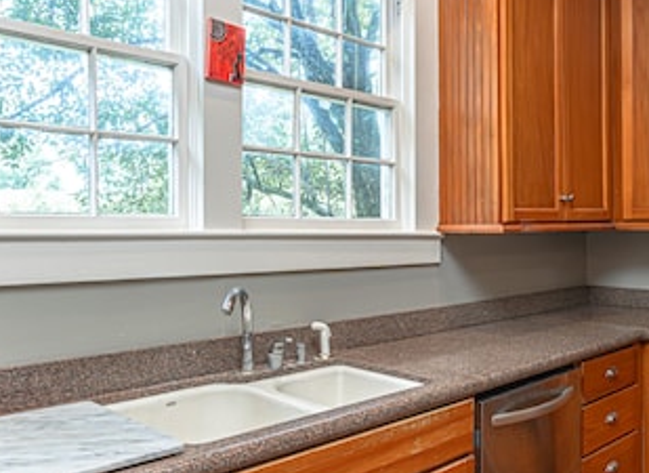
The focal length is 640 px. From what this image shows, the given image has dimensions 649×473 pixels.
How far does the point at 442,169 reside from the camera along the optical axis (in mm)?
2608

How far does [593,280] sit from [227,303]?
2458 millimetres

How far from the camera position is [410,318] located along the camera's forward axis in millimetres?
2456

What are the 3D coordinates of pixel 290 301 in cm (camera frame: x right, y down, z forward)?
(-11, 22, 210)

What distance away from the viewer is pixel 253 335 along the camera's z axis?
6.30 feet

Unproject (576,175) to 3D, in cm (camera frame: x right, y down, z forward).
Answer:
(112, -27, 277)

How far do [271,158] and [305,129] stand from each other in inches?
7.4

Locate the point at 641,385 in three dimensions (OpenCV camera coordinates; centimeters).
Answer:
(132, 62, 255)

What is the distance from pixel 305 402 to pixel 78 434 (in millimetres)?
618

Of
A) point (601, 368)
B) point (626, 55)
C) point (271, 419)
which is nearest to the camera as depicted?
point (271, 419)

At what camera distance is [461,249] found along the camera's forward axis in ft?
8.85

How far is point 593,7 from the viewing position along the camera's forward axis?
9.47 feet

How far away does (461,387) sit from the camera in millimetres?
1706

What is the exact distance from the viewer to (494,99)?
7.95 feet

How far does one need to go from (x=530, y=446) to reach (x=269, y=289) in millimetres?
953

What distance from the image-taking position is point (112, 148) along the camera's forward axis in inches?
72.4

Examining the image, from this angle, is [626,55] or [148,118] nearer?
[148,118]

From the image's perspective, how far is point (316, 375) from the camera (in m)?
1.93

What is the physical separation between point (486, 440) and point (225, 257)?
3.03 ft

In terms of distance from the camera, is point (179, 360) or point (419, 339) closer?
point (179, 360)

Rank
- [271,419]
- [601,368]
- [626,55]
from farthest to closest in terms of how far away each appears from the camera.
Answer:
[626,55], [601,368], [271,419]

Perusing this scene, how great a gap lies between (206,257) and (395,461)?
784 mm

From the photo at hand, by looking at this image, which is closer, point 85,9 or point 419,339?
point 85,9
